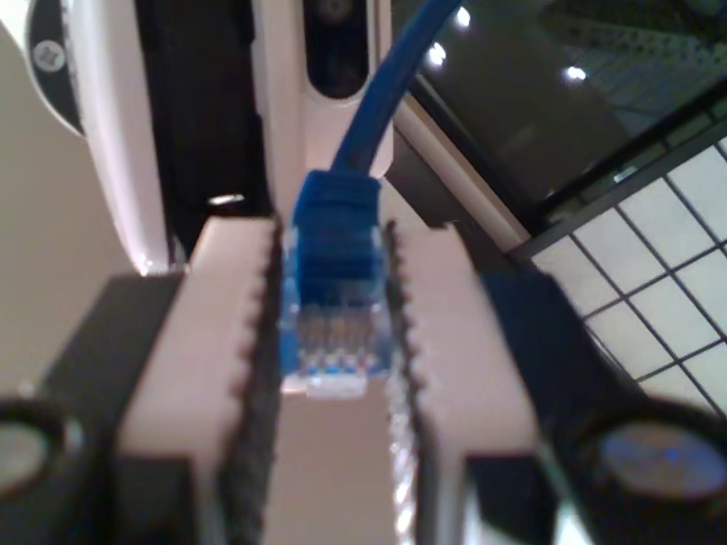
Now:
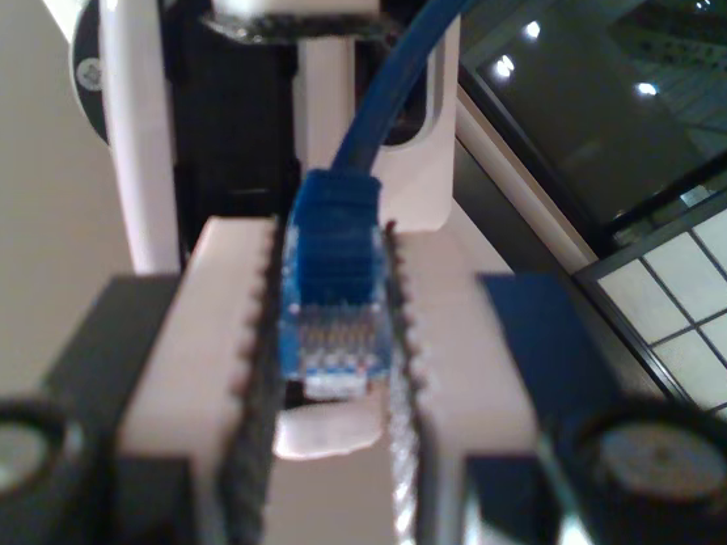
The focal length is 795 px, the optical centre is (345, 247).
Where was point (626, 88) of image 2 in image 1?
[556, 73]
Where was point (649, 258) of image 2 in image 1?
[578, 234]
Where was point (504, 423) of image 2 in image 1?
on the gripper
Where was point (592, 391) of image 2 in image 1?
on the gripper
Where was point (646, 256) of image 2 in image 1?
[575, 232]
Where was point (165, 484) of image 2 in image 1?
on the gripper
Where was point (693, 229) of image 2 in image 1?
[619, 205]
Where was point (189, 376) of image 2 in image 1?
on the gripper
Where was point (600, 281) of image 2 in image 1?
[533, 258]
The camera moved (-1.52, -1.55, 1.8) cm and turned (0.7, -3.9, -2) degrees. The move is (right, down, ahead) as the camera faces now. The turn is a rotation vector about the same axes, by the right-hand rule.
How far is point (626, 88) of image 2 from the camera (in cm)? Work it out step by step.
In image 1: (556, 73)
Lens distortion: small
Without the rotation = (556, 73) rotated by (-0.7, 3.9, 2) degrees = (620, 88)
Parallax in x = 620 - 626 = -6 px, too small to triangulate
Depth ≈ 238.5 cm
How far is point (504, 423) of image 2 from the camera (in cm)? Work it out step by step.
In image 1: it moves with the camera, so can't triangulate
Depth ≈ 6.9 cm
